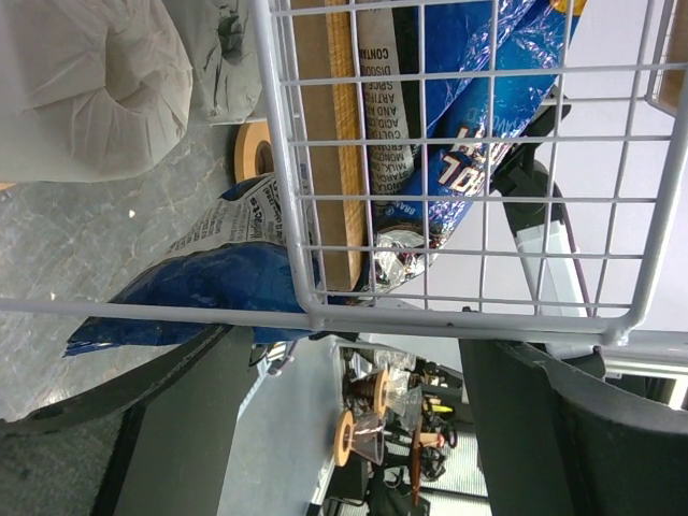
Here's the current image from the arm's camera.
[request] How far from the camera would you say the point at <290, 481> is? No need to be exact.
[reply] about 80 cm
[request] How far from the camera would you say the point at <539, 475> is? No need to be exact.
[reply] about 8 cm
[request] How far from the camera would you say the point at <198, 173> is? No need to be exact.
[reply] about 49 cm
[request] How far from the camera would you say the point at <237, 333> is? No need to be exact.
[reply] about 13 cm
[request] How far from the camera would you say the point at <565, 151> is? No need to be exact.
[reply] about 75 cm
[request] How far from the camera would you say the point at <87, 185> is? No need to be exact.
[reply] about 35 cm
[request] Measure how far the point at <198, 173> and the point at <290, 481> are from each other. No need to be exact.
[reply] about 57 cm
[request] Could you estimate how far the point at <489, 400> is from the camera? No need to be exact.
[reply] about 11 cm
